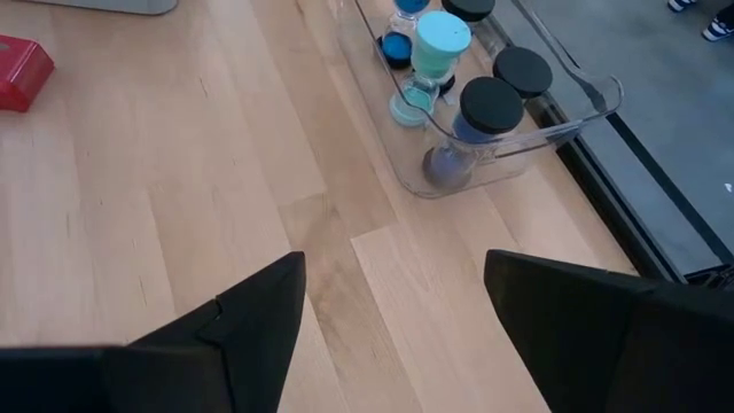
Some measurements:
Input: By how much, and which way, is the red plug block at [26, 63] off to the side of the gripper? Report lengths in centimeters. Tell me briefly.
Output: Roughly 29 centimetres left.
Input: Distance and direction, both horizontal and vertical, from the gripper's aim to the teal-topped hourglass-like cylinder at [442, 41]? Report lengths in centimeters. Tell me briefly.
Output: Needs 5 centimetres right and 7 centimetres up to point at the teal-topped hourglass-like cylinder at [442, 41].
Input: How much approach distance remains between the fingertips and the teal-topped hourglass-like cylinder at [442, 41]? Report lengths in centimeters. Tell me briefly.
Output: Estimated 22 centimetres.
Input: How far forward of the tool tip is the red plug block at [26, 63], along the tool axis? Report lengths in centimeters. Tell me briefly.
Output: It's 23 centimetres.
